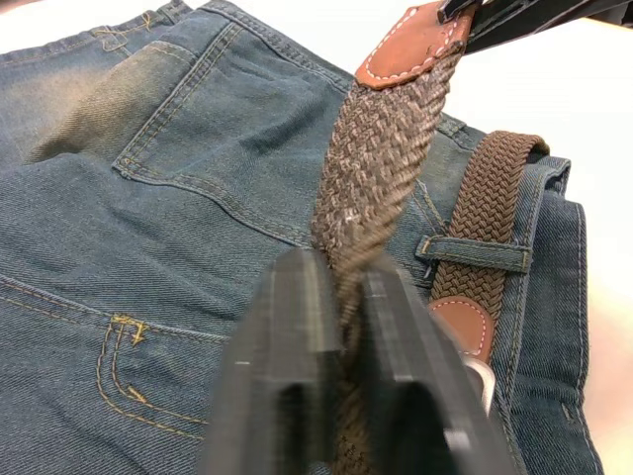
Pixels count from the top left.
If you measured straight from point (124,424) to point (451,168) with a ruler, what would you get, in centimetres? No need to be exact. 24cm.
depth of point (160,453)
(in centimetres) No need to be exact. 16cm.
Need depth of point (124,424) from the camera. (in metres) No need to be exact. 0.17m.
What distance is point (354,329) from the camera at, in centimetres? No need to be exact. 7cm.
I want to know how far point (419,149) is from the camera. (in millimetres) 81mm.
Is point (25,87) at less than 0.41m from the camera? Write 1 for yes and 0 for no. 1
